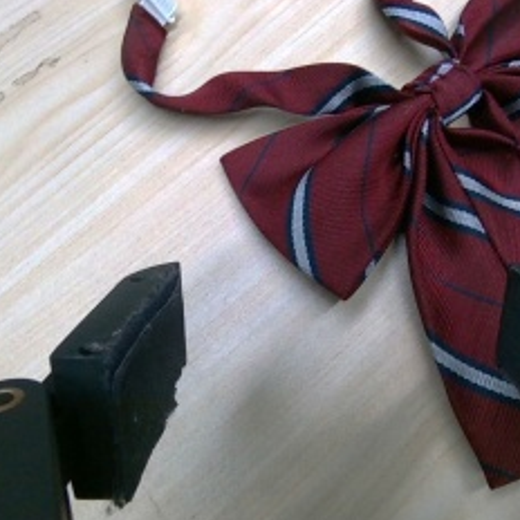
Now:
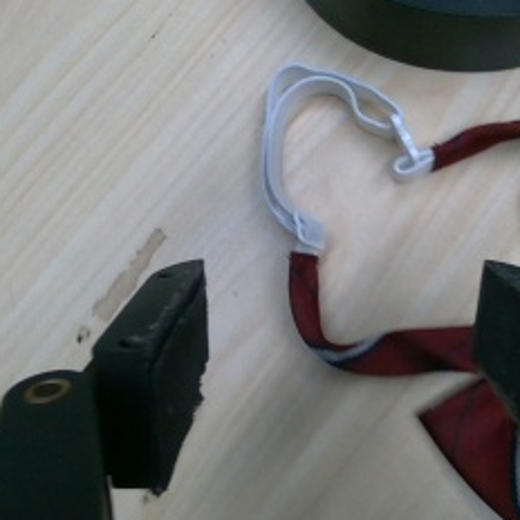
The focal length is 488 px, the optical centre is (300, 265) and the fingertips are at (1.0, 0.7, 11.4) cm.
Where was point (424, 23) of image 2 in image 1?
out of view
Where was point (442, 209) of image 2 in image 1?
[290, 9]
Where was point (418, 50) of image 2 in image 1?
out of view
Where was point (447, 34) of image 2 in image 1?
out of view
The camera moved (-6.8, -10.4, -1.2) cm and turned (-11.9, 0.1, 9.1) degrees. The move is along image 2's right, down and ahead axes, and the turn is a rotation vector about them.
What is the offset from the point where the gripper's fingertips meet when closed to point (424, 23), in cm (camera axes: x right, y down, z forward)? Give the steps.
Same point in image 1: out of view, so can't triangulate
Depth by eye ≈ 14.7 cm
Right of the camera = (x - centre x) × depth / focal length = (424 - 300) × 14.7 / 488 = 3.7 cm
Down from the camera = (y - centre y) × depth / focal length = (23 - 265) × 14.7 / 488 = -7.3 cm
From the fingertips = (right, down, depth) - fingertips = (3.7, -7.3, 14.7) - (1.0, 0.7, 11.4) = (2.7, -8.0, 3.3) cm
Between the fingers? no
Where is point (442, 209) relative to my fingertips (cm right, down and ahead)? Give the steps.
Same point in image 1: (290, 9)
Lens distortion: small
With the camera's turn undone = (290, 9) rotated by (11.9, -0.1, -9.1) degrees = (232, -132)
Parallax in y = -132 - 209 = -341 px
Pixels from centre = -132 - 265 = -397 px
Depth = (focal length × move down - pixels from centre × move ahead) / parallax = (488 × (-10.4) - (-397) × (-1.2)) / (-341) = (-5075.2 - 476.4) / (-341) = -5551.6 / (-341) = 16.3 cm
Right of the camera = (x - centre x) × depth / focal length = (442 - 300) × 16.3 / 488 = 4.7 cm
Down from the camera = (y - centre y) × depth / focal length = (209 - 265) × 16.3 / 488 = -1.9 cm
From the fingertips = (right, down, depth) - fingertips = (4.7, -1.9, 16.3) - (1.0, 0.7, 11.4) = (3.7, -2.6, 4.9) cm
Between the fingers? no
